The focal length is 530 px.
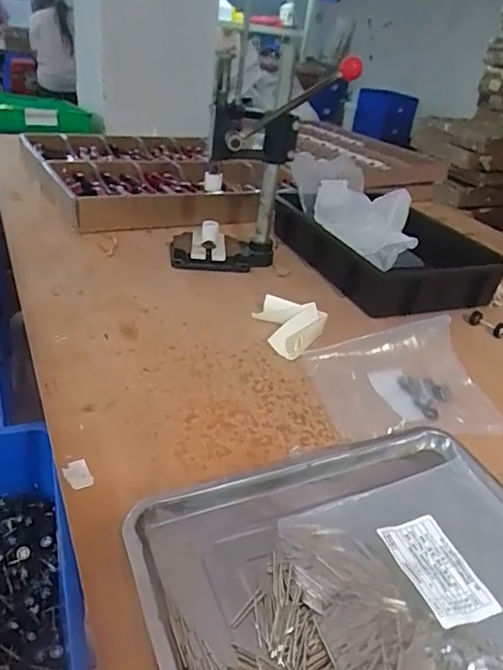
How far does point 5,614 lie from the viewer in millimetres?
714

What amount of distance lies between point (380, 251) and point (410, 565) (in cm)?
75.4

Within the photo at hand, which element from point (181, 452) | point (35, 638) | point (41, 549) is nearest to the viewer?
point (181, 452)

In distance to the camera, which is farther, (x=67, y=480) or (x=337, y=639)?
(x=67, y=480)

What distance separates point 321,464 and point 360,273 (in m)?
0.491

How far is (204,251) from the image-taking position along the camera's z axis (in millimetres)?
1025

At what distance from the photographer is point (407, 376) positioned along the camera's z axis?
76.5cm

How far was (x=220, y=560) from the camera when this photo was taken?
0.471 metres

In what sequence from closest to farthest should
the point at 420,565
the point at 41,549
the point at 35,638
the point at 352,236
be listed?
the point at 420,565
the point at 35,638
the point at 41,549
the point at 352,236

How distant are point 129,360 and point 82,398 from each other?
0.321ft

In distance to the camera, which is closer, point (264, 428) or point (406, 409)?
point (264, 428)

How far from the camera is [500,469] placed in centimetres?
62.1

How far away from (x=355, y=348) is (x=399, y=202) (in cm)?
56.8

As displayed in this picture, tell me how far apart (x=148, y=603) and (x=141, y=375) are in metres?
0.320

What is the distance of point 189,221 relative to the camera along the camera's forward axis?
3.926 feet

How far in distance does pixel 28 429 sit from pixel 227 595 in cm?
52.4

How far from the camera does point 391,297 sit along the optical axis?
94.4 cm

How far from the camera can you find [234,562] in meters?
0.471

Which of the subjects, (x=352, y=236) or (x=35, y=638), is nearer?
(x=35, y=638)

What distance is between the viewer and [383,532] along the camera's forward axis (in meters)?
0.488

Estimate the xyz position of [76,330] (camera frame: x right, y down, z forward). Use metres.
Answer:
(-0.254, -0.006, 0.773)

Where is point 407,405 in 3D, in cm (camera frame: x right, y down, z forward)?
(21.0, 9.5, 71.9)

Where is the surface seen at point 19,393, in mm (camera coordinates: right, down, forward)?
(-618, 155, 1419)
